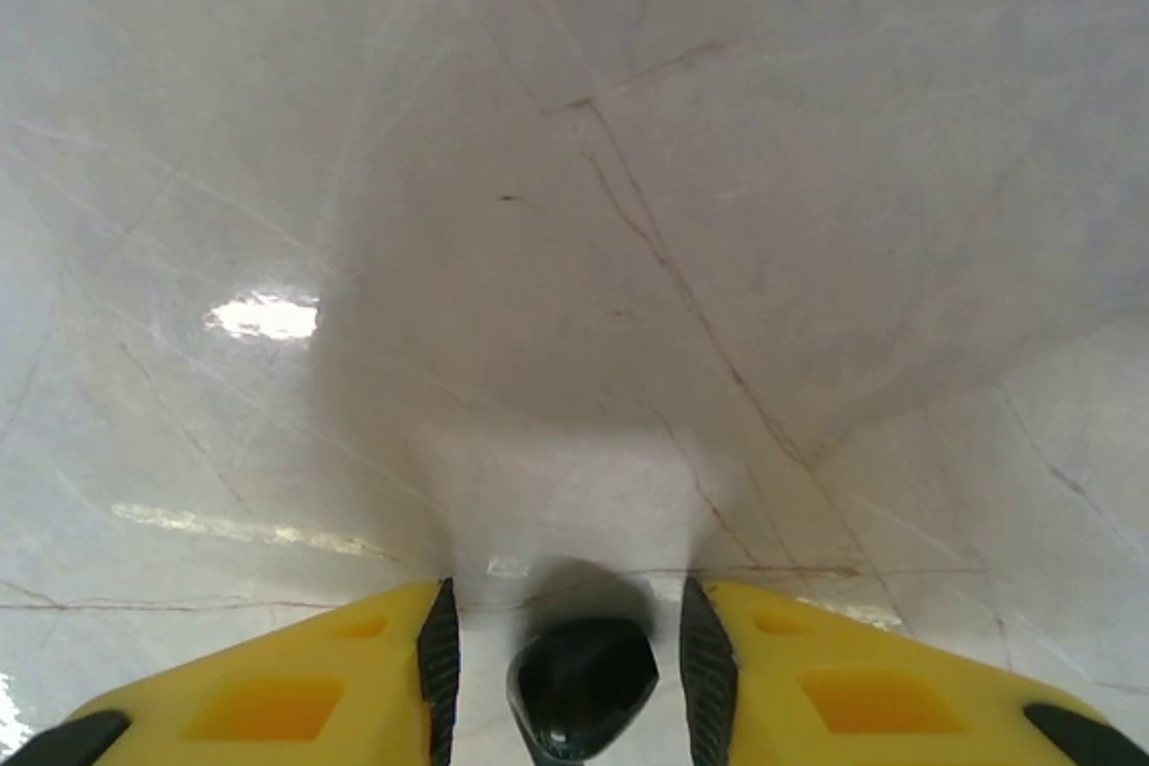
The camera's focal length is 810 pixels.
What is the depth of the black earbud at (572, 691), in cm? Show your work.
Physical size ≈ 1.4 cm
Opposite edges: (521, 651), (623, 730)
Apparent size = √((623 − 521)² + (730 − 651)²) = 129 px
Distance = focal length × physical size ÷ apparent size = 810 × 1.4 ÷ 129 = 8.8 cm
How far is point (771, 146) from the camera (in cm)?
6.4
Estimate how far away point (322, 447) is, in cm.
8.4
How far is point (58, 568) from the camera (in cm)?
9.7
